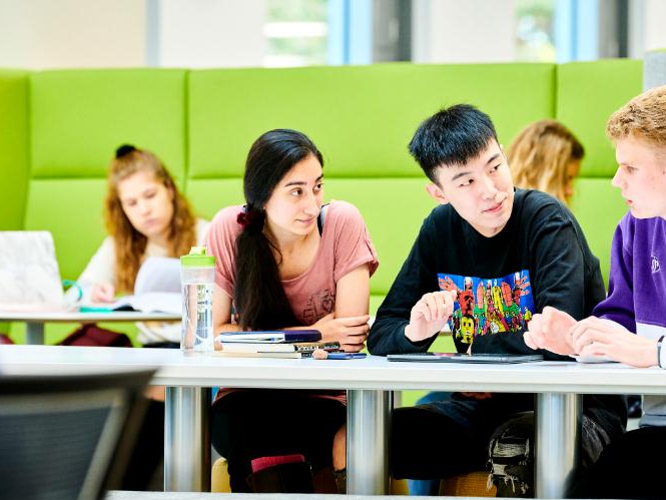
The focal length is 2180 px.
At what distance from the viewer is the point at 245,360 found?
3.54 m

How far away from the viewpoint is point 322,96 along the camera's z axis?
841cm

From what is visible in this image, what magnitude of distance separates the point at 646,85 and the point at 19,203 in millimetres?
2790

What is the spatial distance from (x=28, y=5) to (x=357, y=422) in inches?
248

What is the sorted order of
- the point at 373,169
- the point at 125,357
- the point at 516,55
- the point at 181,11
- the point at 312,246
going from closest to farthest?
the point at 125,357 < the point at 312,246 < the point at 373,169 < the point at 181,11 < the point at 516,55

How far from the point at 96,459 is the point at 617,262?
2.32 meters

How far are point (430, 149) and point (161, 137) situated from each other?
14.3ft

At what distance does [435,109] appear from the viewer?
326 inches

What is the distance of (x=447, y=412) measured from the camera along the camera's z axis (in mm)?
4123

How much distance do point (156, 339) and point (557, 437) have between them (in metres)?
4.00

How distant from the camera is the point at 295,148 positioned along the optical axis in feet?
15.0

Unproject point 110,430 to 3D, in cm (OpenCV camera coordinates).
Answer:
(-19, 16, 188)

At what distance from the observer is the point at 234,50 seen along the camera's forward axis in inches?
422

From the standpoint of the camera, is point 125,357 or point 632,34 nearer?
point 125,357

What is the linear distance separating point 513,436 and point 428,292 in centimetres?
69

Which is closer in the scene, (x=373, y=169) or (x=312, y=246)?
(x=312, y=246)

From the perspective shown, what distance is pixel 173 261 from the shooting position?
663cm

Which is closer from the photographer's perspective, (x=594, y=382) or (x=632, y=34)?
(x=594, y=382)

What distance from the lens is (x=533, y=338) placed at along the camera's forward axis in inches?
145

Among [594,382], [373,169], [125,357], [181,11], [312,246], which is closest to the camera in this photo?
[594,382]

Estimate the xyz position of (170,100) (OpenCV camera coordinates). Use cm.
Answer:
(-64, -59, 858)

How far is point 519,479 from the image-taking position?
3.75m

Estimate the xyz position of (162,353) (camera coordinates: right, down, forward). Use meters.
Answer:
(-0.29, 0.18, 3.74)
